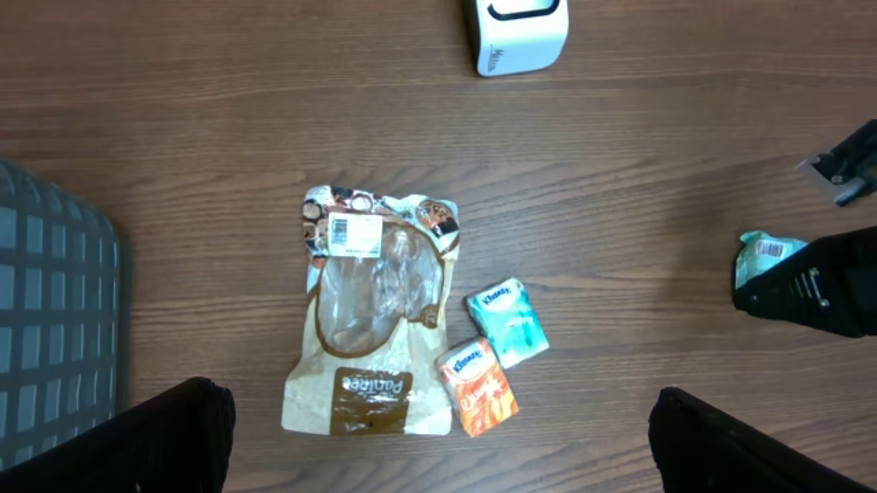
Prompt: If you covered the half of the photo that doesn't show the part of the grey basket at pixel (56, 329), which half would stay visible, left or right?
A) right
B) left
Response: B

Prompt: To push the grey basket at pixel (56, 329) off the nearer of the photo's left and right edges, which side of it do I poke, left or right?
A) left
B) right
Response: B

